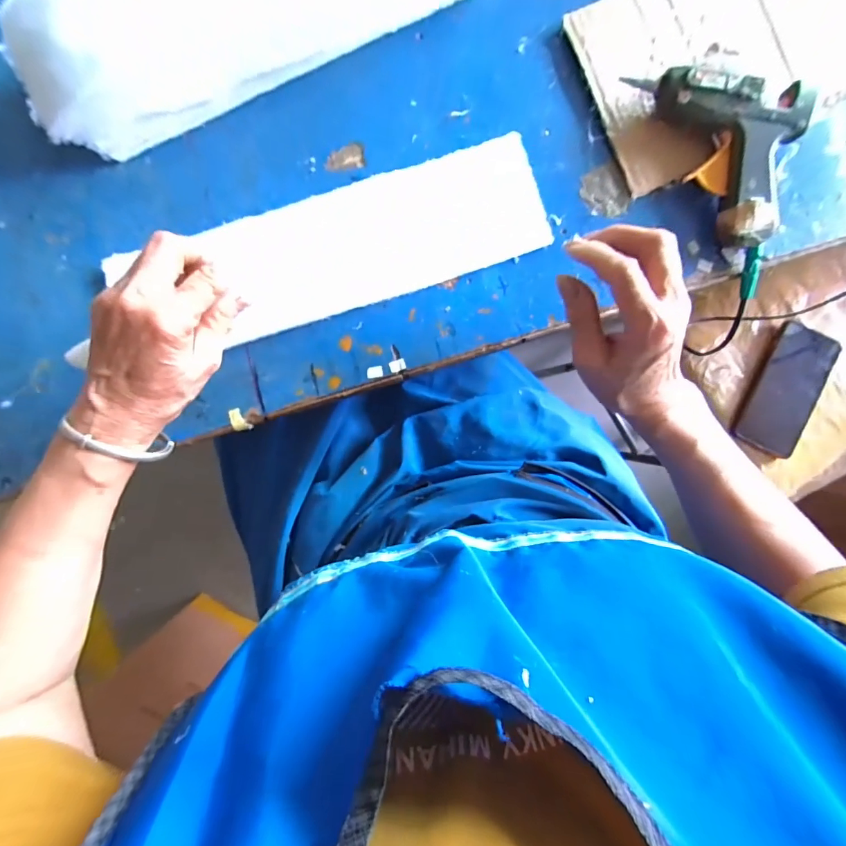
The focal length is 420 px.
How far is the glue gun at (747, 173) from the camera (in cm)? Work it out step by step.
Edges: (622, 81), (801, 81)
Actual size across the line of sight ≈ 13.5 cm
Size in the image = 801 − 622 = 179 px
Depth = focal length × actual size ÷ size in the image = 420 × 13.5 ÷ 179 = 31.7 cm
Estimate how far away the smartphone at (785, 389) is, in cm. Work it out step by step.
Edges: (816, 330), (755, 449)
Actual size across the line of sight ≈ 17.7 cm
Size in the image = √((816 − 755)² + (449 − 330)²) = 134 px
Depth = focal length × actual size ÷ size in the image = 420 × 17.7 ÷ 134 = 55.5 cm
